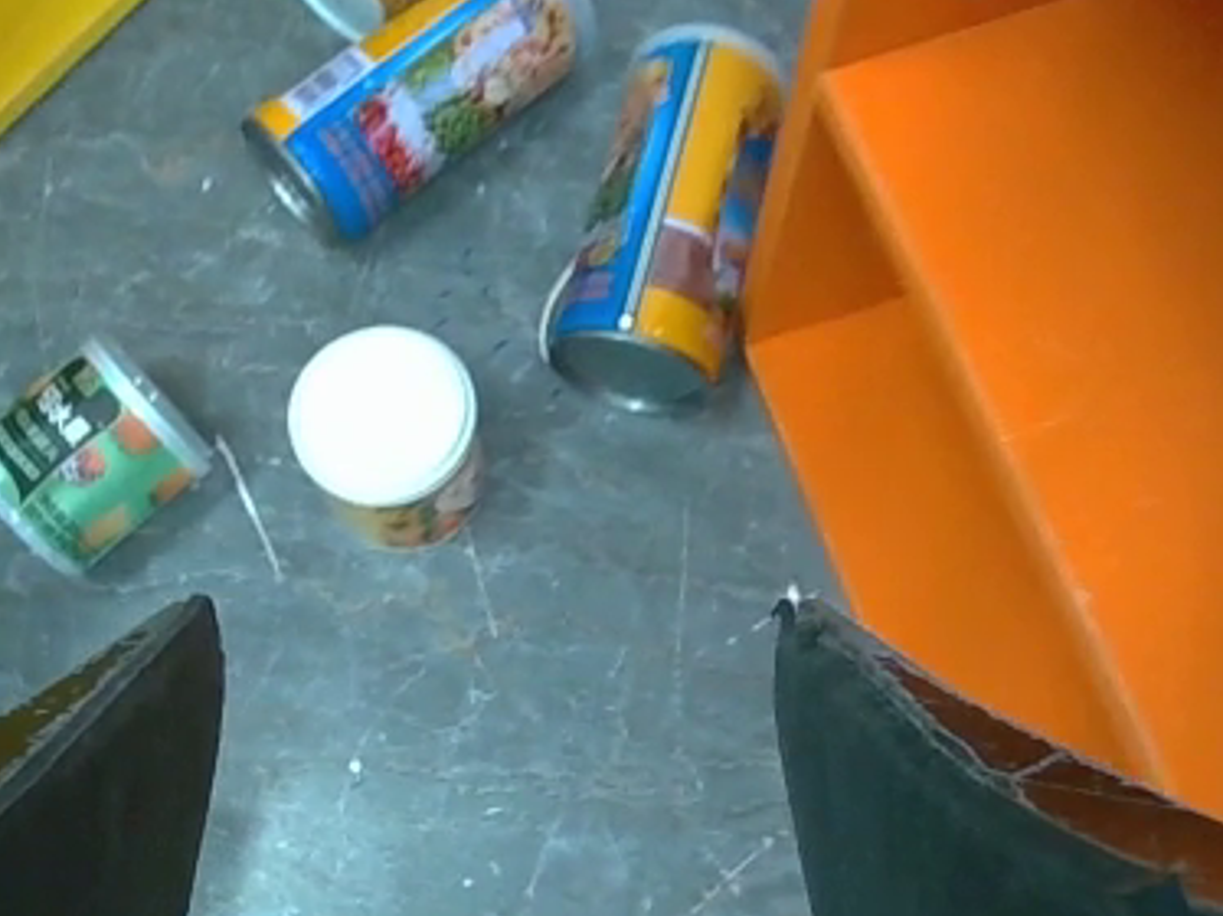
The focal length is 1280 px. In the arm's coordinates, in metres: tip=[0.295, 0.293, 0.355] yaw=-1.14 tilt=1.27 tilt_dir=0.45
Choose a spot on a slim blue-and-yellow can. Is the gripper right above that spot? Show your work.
Slim blue-and-yellow can: pixel (449, 70)
Where the gripper would land: (560, 889)
Offset right in the image ≈ -0.037 m
Offset up in the image ≈ 0.307 m
Image right, in the arm's axes = (cos(yaw), sin(yaw)) = (cos(-1.14), sin(-1.14)) = (0.418, -0.909)
Image up, in the arm's axes = (-sin(yaw), cos(yaw)) = (0.909, 0.418)
Move = offset right × image right + offset up × image up = -0.037 × (0.418, -0.909) + 0.307 × (0.909, 0.418) = (0.264, 0.162) m
New position = tip + move = (0.295, 0.293) + (0.264, 0.162) = (0.559, 0.455) m
Length of the move = √(0.264² + 0.162²) = 0.310 m
Lined up (within 0.02 m)? 0.310 ≥ 0.02, so no
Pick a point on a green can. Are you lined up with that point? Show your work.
Green can: pixel (93, 446)
Where the gripper would land: (560, 889)
Offset right in the image ≈ -0.166 m
Offset up in the image ≈ 0.150 m
Image right, in the arm's axes = (cos(yaw), sin(yaw)) = (cos(-1.14), sin(-1.14)) = (0.418, -0.909)
Image up, in the arm's axes = (-sin(yaw), cos(yaw)) = (0.909, 0.418)
Move = offset right × image right + offset up × image up = -0.166 × (0.418, -0.909) + 0.150 × (0.909, 0.418) = (0.067, 0.214) m
New position = tip + move = (0.295, 0.293) + (0.067, 0.214) = (0.362, 0.507) m
Length of the move = √(0.067² + 0.214²) = 0.224 m
Lined up (within 0.02 m)? 0.224 ≥ 0.02, so no
